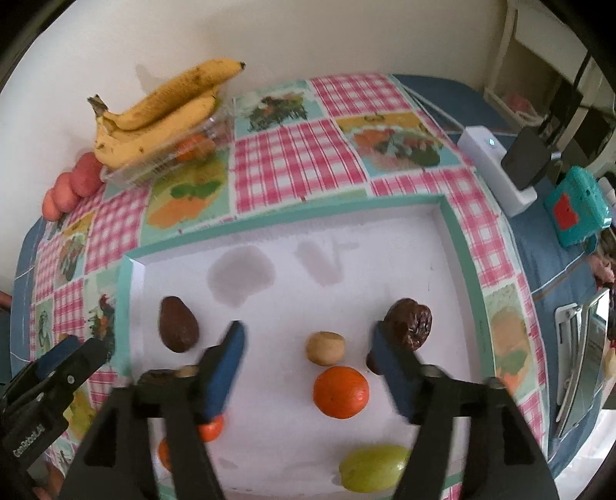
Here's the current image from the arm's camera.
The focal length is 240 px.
Question: Compute the position of the green grape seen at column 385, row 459 relative to the camera in centimeters. Axis convention: x right, y down, z forward.
Answer: [5.0, 12.4, 10.6]

